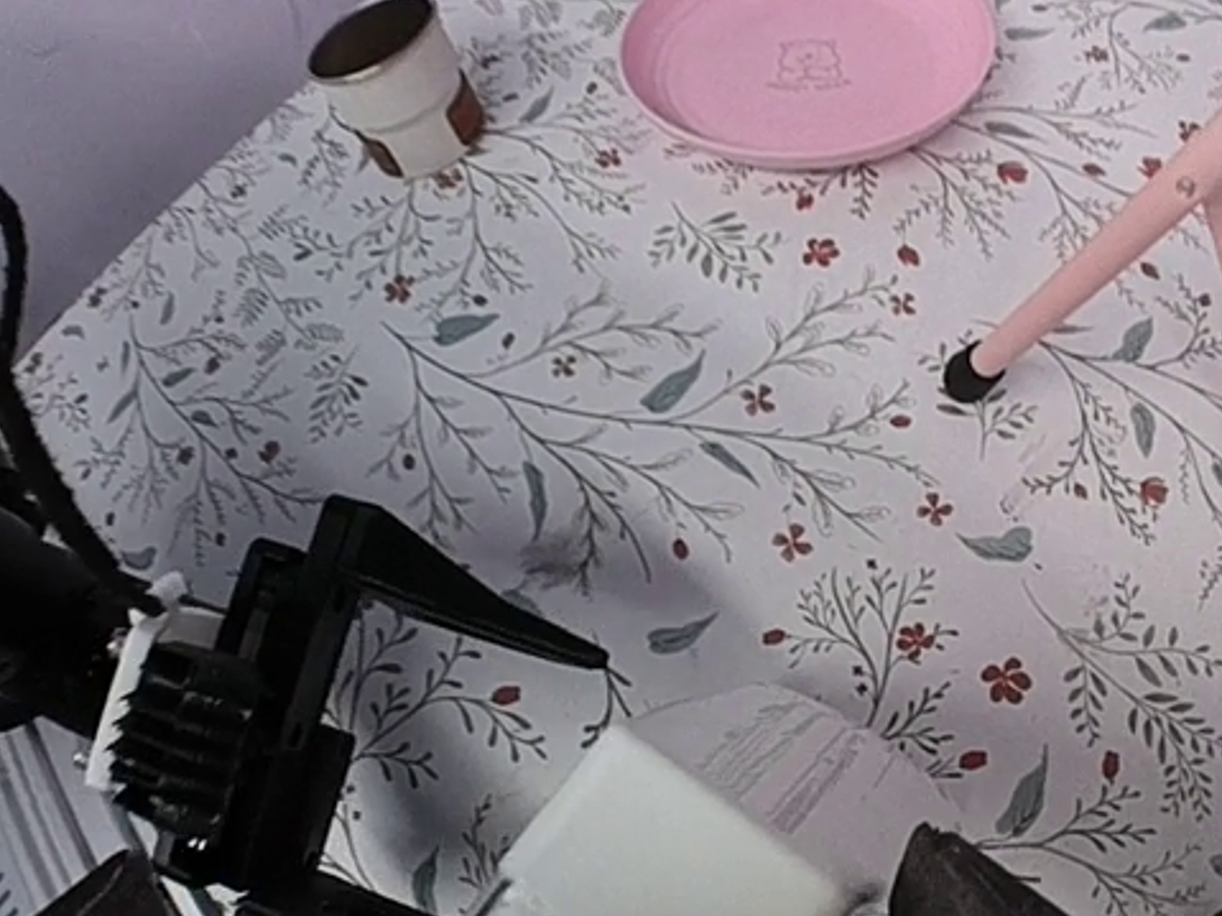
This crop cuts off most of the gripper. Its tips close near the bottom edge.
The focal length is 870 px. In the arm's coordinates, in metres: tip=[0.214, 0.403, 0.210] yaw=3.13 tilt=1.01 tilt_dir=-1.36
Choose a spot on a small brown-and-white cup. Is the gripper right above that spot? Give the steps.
Small brown-and-white cup: at (394, 80)
Where the gripper would land: (741, 905)
Gap right in the picture ≈ -0.106 m
Gap up in the picture ≈ 0.371 m
Picture right, in the arm's axes = (cos(yaw), sin(yaw)) = (cos(3.13), sin(3.13)) = (-1.000, 0.012)
Picture up, in the arm's axes = (-sin(yaw), cos(yaw)) = (-0.012, -1.000)
Move = gap right × picture right + gap up × picture up = -0.106 × (-1.000, 0.012) + 0.371 × (-0.012, -1.000) = (0.102, -0.372) m
Target = tip + move = (0.214, 0.403) + (0.102, -0.372) = (0.316, 0.031) m
Distance to move = √(0.102² + (-0.372)²) = 0.386 m
Lined up (within 0.02 m)? 0.386 ≥ 0.02, so no
